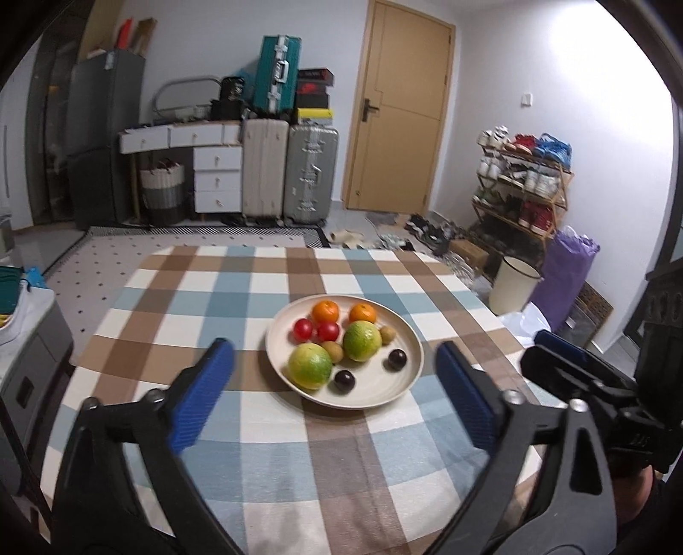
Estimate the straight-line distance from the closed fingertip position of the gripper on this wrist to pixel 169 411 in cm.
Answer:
8.9

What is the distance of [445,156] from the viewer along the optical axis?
7.809 feet

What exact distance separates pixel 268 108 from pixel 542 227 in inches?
73.58

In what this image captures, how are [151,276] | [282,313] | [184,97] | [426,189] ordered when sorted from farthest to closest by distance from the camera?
[426,189], [184,97], [151,276], [282,313]

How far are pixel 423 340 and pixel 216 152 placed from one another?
5.701 feet

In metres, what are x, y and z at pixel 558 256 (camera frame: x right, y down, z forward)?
(1.162, -0.053, 0.992)

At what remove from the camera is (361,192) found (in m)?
2.447

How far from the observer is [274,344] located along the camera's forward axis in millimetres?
309

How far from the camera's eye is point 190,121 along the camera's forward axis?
144.3 centimetres

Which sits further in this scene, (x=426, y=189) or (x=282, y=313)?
(x=426, y=189)

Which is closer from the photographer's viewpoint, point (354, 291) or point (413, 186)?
point (354, 291)

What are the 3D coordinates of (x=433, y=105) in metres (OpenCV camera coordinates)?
(0.985, -1.598, 2.101)

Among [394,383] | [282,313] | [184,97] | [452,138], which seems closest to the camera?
[394,383]

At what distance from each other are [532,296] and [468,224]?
1.137 metres

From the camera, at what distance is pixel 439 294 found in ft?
1.640

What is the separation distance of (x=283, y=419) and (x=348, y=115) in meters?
2.342

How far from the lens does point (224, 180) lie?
1.654 meters

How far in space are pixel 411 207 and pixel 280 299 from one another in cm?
249.4

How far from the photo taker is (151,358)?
10.24 inches

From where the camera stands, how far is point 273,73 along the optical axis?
1.368m

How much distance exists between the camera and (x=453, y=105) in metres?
2.101

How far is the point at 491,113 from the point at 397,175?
113.3 centimetres

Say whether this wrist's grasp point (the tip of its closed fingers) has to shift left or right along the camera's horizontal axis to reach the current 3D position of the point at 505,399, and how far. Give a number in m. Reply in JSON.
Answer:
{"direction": "right", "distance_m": 0.060}

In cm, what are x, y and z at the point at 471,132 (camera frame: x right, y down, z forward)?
(126.5, -123.9, 194.0)

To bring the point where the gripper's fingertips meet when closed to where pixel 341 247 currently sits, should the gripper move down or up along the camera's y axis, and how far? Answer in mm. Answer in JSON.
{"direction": "up", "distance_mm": 160}

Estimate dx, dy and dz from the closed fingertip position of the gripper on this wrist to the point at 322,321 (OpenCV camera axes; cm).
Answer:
(-1.5, 3.8, 21.8)

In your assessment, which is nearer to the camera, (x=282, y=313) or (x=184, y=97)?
(x=282, y=313)
